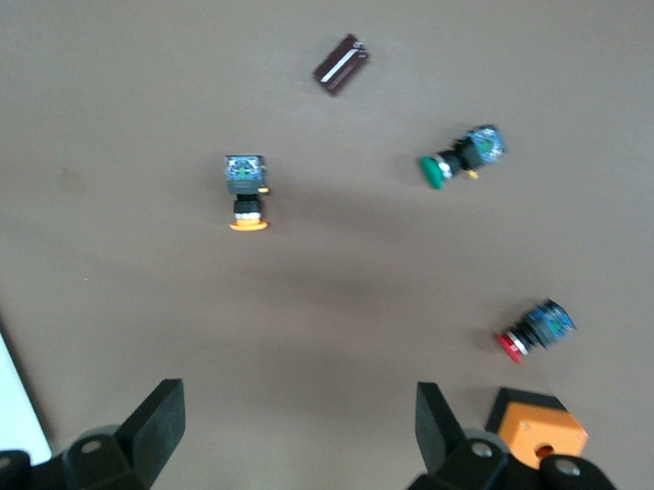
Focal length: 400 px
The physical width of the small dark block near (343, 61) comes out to 0.030 m.
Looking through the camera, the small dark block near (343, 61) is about 0.377 m away.
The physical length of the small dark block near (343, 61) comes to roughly 0.054 m.
